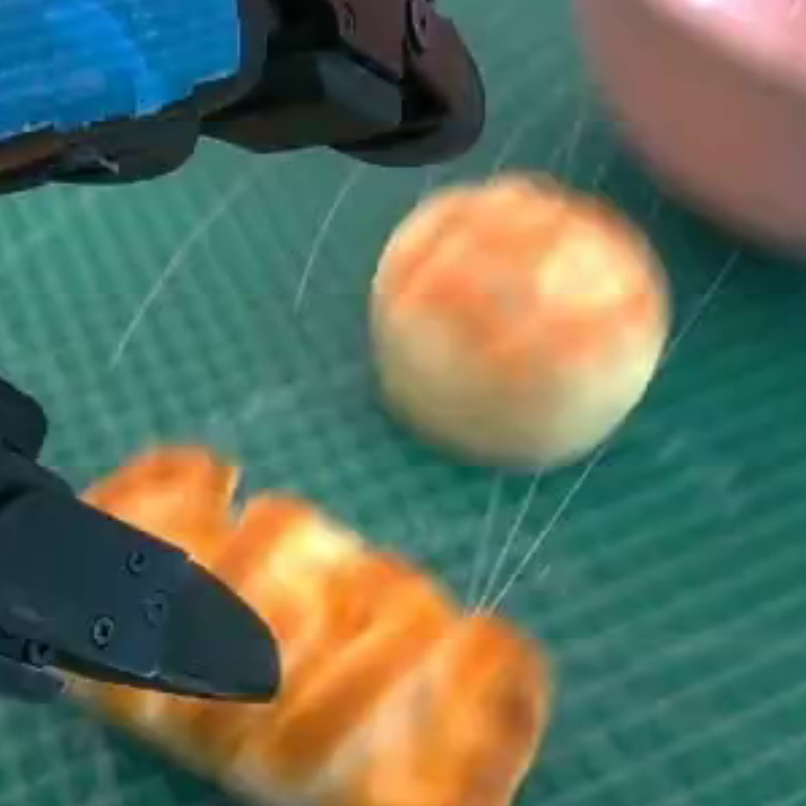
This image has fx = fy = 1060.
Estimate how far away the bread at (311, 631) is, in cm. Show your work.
Real size ≈ 5.8 cm
Opposite edges: (220, 783), (363, 545)
Size in the image = sqrt((363 - 220)^2 + (783 - 545)^2) = 278 px
Distance = focal length * real size / size in the image = 1060 * 5.8 / 278 = 22.1 cm
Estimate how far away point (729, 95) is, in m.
0.250
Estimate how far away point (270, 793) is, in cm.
21.2
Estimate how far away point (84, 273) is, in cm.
32.8
